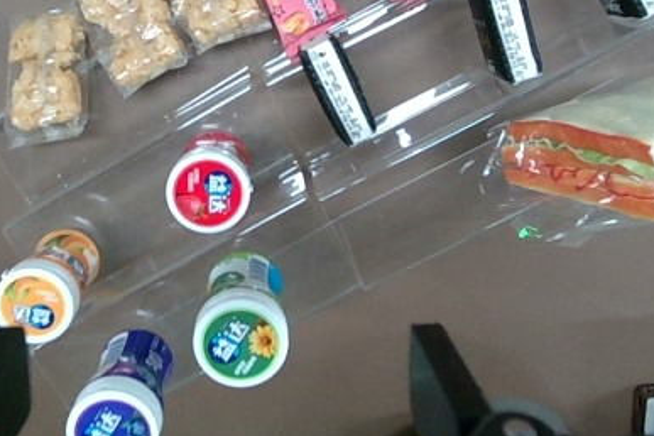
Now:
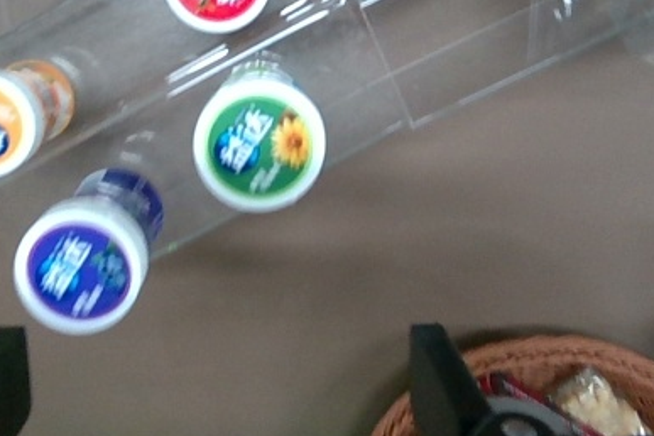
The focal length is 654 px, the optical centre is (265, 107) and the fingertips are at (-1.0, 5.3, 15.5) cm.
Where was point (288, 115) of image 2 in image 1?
[260, 323]
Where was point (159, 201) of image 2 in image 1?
[170, 352]
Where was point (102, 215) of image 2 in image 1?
[127, 393]
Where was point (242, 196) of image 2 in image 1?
[230, 378]
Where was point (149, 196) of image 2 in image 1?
[161, 353]
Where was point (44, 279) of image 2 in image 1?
out of view
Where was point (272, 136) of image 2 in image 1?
[249, 338]
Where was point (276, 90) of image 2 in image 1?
[251, 306]
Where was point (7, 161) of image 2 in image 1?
[53, 331]
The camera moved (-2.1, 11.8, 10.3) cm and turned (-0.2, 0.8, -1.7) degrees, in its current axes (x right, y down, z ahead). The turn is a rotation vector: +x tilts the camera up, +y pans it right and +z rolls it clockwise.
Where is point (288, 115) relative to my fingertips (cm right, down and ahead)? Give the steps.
Same point in image 1: (260, 323)
Lens distortion: small
With the camera's turn undone = (260, 323) rotated by (0.2, -0.8, 1.7) degrees = (245, 320)
Disparity in y = 320 − 115 = 205 px
Pixels from centre = 320 − 107 = 213 px
Depth = (focal length × move down − pixels from centre × move ahead) ÷ disparity = (654 × 11.8 − 213 × 10.3) ÷ 205 = (7717.2 − 2193.9) ÷ 205 = 5523.3 ÷ 205 = 26.9 cm
Right of the camera = (x − centre x) × depth ÷ focal length = (288 − 265) × 26.9 ÷ 654 = 0.9 cm
Down from the camera = (y − centre y) × depth ÷ focal length = (115 − 107) × 26.9 ÷ 654 = 0.3 cm
From the fingertips = (right, down, depth) − fingertips = (0.9, 0.3, 26.9) − (-1.0, 5.3, 15.5) = (1.9, -5.0, 11.4) cm
Between the fingers? no
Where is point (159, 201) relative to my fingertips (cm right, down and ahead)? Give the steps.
Same point in image 1: (170, 352)
Lens distortion: small
With the camera's turn undone = (170, 352) rotated by (0.2, -0.8, 1.7) degrees = (154, 347)
Disparity in y = 347 − 201 = 146 px
Pixels from centre = 347 − 107 = 240 px
Depth = (focal length × move down − pixels from centre × move ahead) ÷ disparity = (654 × 11.8 − 240 × 10.3) ÷ 146 = (7717.2 − 2472) ÷ 146 = 5245.2 ÷ 146 = 35.9 cm
Right of the camera = (x − centre x) × depth ÷ focal length = (159 − 265) × 35.9 ÷ 654 = -5.8 cm
Down from the camera = (y − centre y) × depth ÷ focal length = (201 − 107) × 35.9 ÷ 654 = 5.2 cm
From the fingertips = (right, down, depth) − fingertips = (-5.8, 5.2, 35.9) − (-1.0, 5.3, 15.5) = (-4.8, -0.1, 20.4) cm
Between the fingers? no
